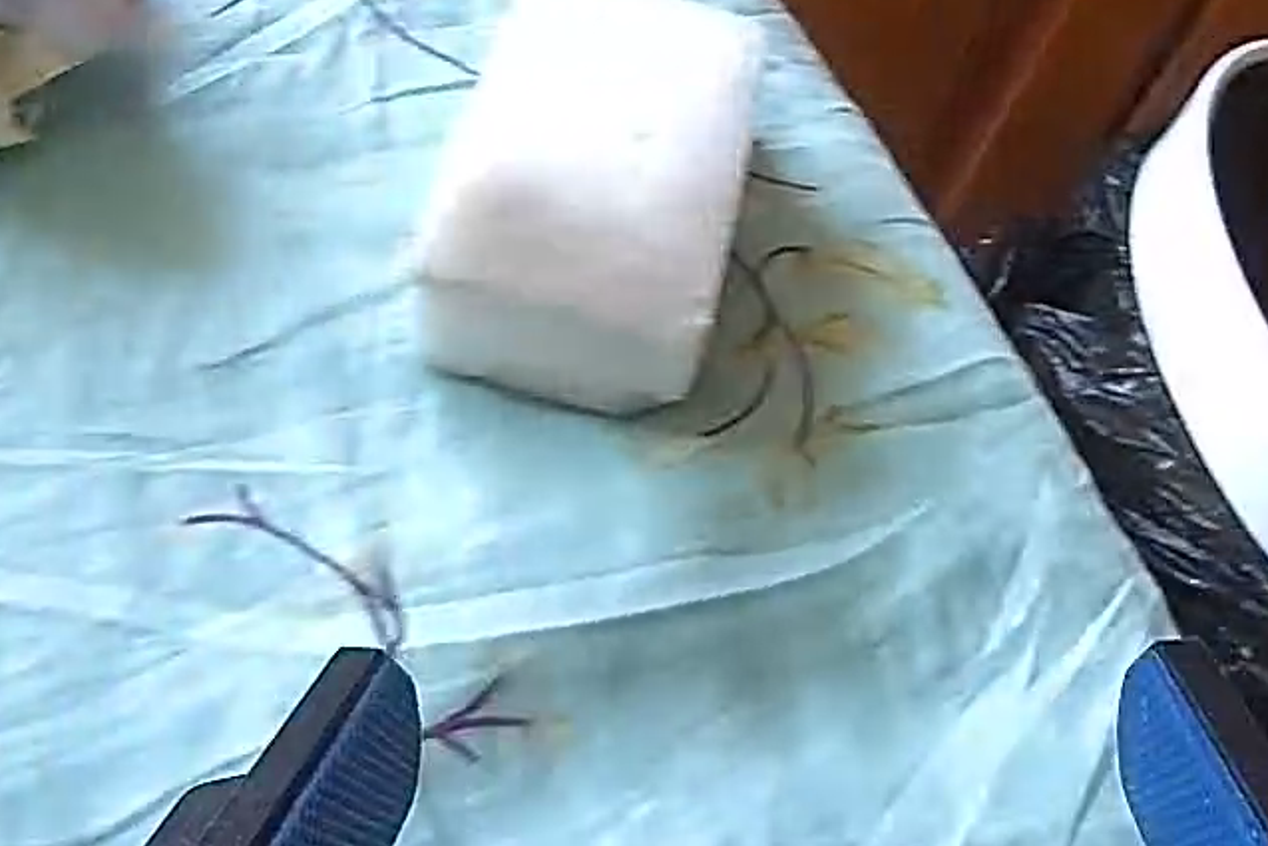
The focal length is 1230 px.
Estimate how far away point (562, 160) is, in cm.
20.0
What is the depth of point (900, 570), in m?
0.20
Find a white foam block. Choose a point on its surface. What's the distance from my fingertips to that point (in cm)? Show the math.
Where the fingertips would meet: pixel (753, 662), depth: about 13.1 cm
White foam block: pixel (578, 225), depth: about 19.4 cm
Ahead = object depth - fingertip depth = 19.4 - 13.1 = 6.3 cm
Right of the fingertips: about -2.8 cm
Down from the fingertips: about -5.3 cm
Distance = sqrt(ahead^2 + right^2 + down^2) = sqrt(6.3^2 + (-2.8)^2 + (-5.3)^2) = 8.7 cm
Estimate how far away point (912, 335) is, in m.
0.23
